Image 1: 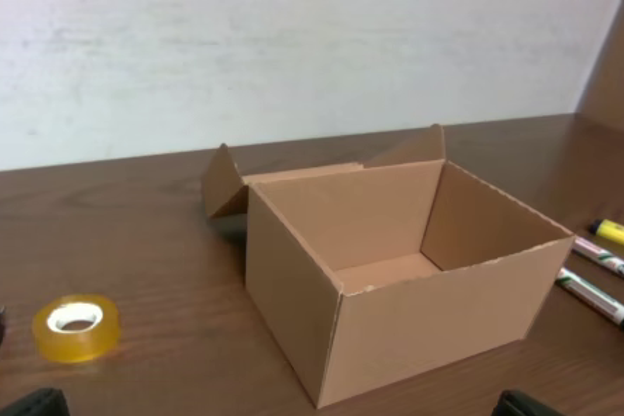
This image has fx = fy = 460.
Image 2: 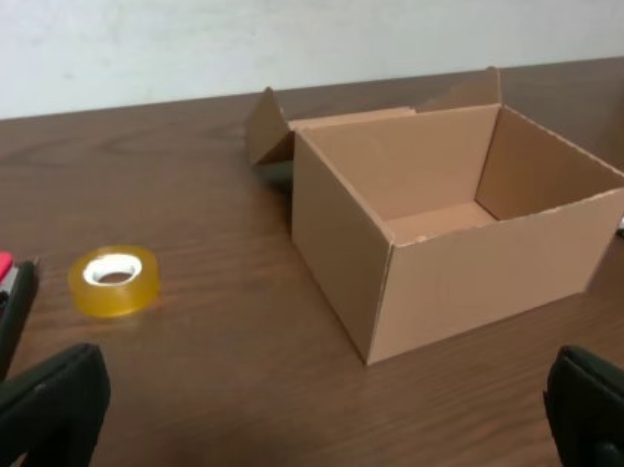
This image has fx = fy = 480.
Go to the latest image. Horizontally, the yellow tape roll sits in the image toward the left.
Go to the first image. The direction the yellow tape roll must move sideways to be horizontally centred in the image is right.
